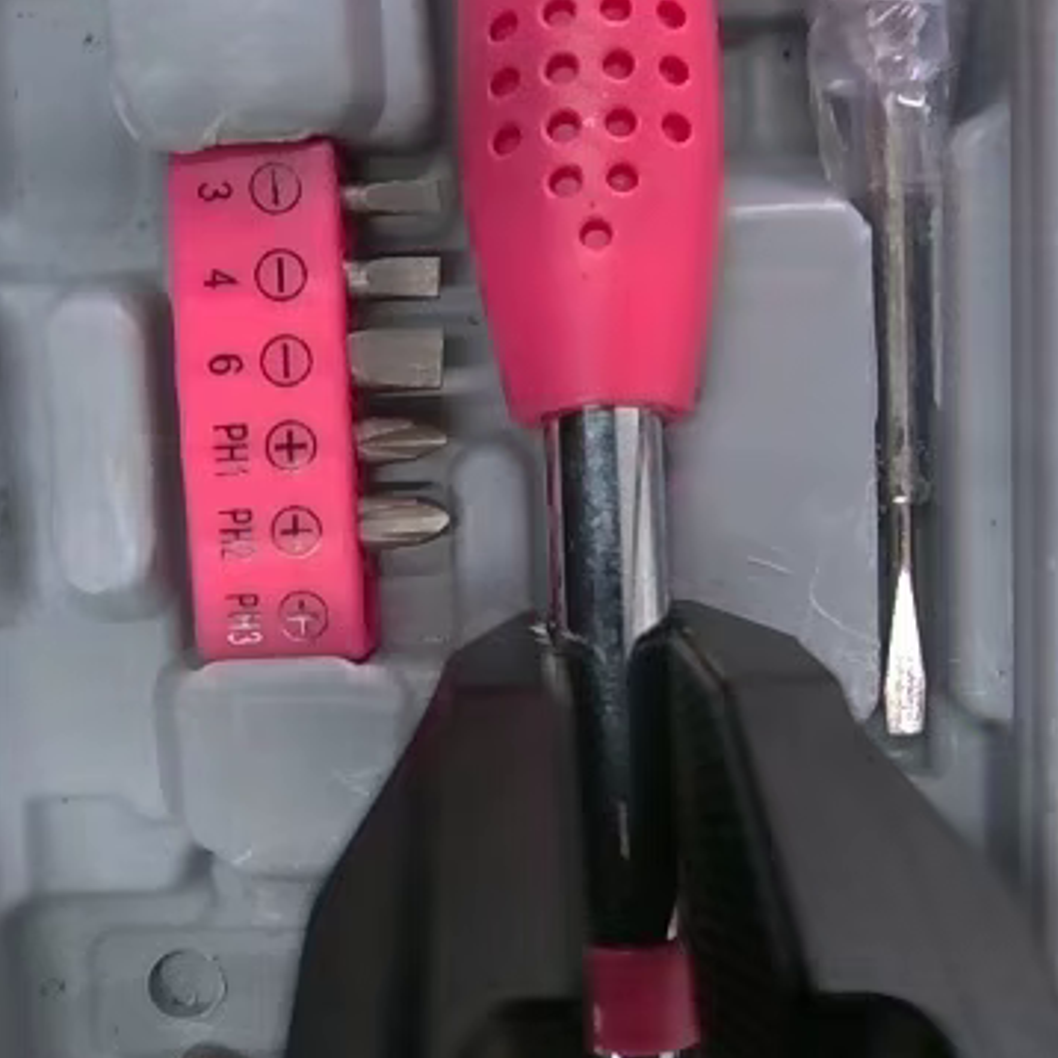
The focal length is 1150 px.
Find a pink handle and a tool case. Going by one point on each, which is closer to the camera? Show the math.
Pink handle: at (589, 10), depth ~ 9.0 cm
Tool case: at (78, 826), depth ~ 11.5 cm
Comparison: 9.0 < 11.5
Closer to the camera: pink handle
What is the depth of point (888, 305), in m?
0.105
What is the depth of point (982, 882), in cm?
6.3
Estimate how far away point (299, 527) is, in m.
0.104
